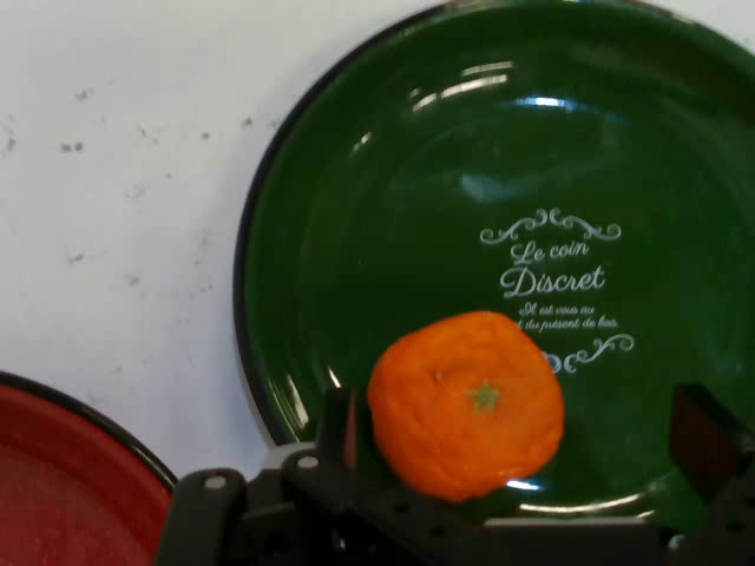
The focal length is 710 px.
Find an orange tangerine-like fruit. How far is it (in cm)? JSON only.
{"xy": [467, 405], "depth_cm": 21.4}
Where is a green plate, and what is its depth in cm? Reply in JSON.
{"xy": [354, 235], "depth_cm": 27.7}
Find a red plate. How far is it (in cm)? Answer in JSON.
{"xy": [60, 471], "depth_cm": 24.2}
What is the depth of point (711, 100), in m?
0.281
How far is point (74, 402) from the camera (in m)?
0.234
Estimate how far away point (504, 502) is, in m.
0.250
